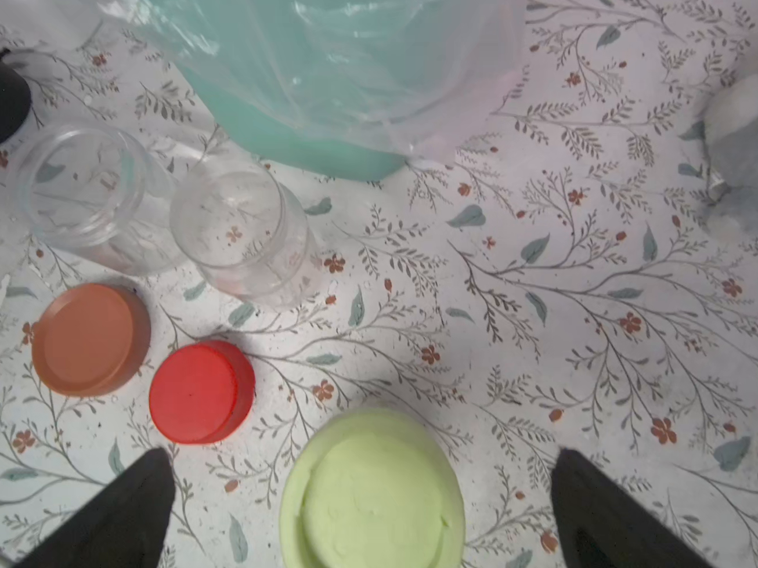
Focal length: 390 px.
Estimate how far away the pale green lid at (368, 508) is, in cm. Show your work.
True size ≈ 8.2 cm
Edge pixels: (281, 508), (462, 508)
Apparent size = 462 − 281 = 181 px
Depth = focal length × true size ÷ apparent size = 390 × 8.2 ÷ 181 = 17.7 cm
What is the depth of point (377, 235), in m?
0.339
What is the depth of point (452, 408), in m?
0.302
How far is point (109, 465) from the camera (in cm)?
29.7
